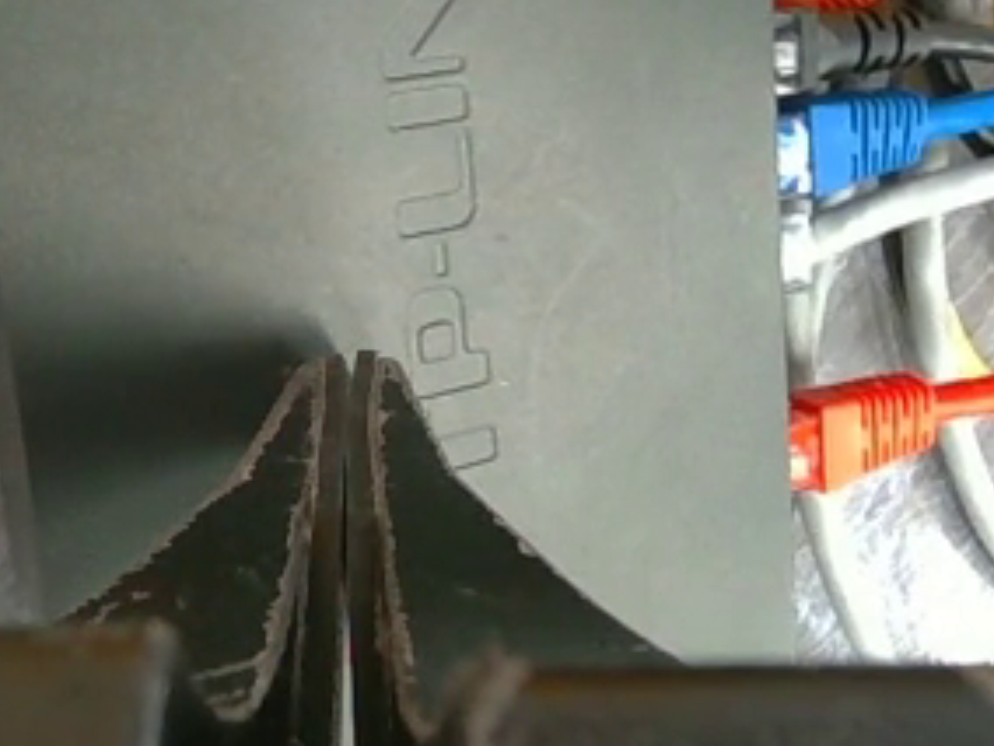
The red plug at (869, 425) has a depth from the camera of 0.20 m.
